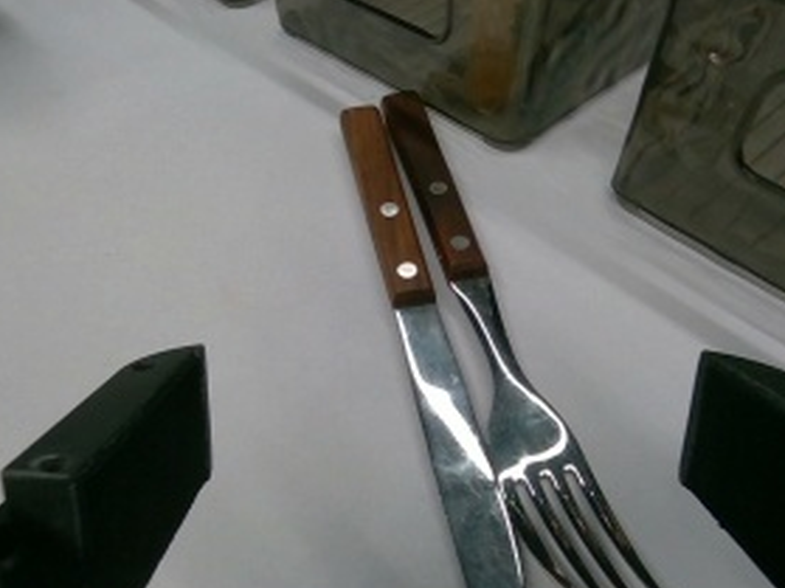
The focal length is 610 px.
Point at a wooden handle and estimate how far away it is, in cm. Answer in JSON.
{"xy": [378, 184], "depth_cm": 20.7}
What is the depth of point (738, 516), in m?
0.081
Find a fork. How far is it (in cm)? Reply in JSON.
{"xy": [535, 454], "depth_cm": 15.3}
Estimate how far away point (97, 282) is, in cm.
20.0
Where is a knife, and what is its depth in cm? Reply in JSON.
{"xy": [474, 507], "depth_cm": 14.6}
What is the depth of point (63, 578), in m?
0.061
